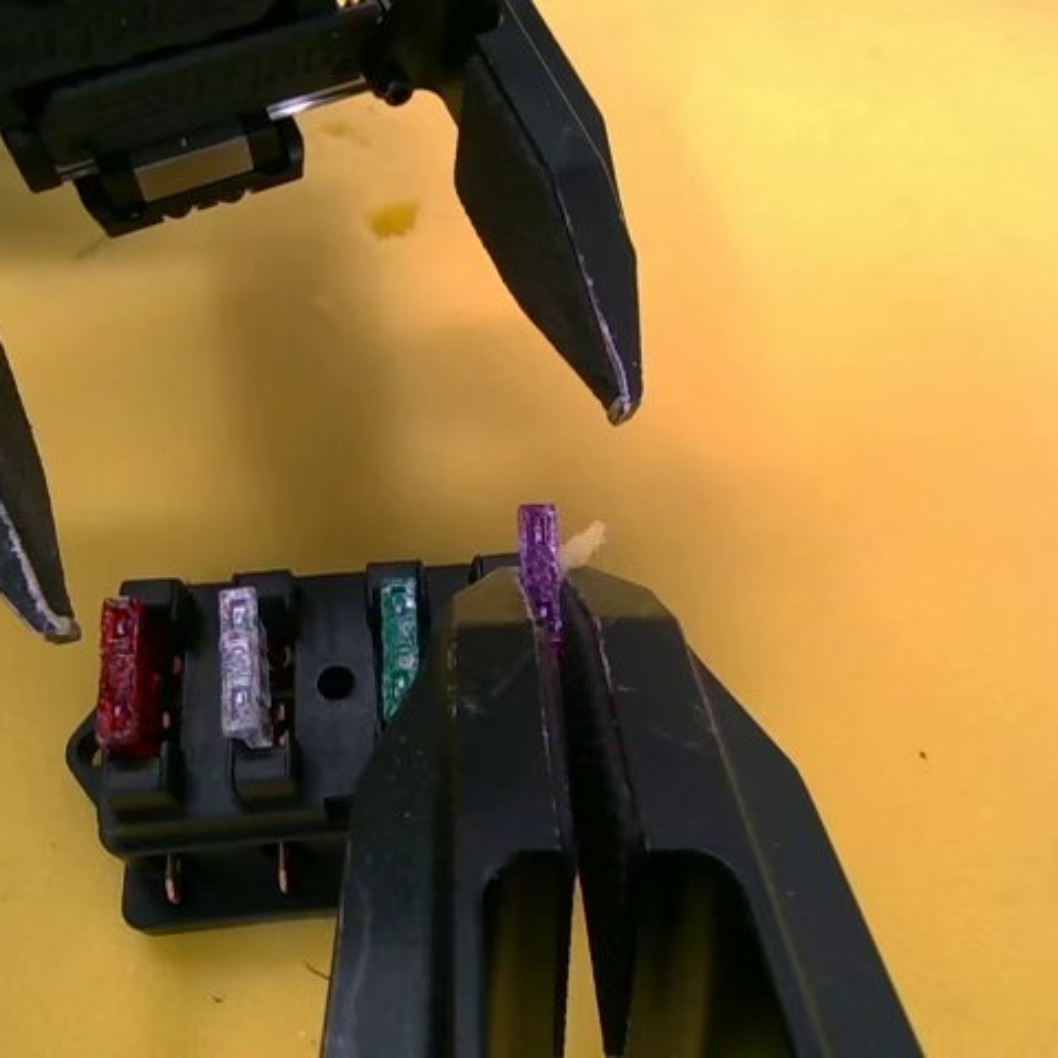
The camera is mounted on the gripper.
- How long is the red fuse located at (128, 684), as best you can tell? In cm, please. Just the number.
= 2.0
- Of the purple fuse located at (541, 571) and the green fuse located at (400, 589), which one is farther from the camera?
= green fuse
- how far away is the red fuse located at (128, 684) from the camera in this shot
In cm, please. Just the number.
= 11.1
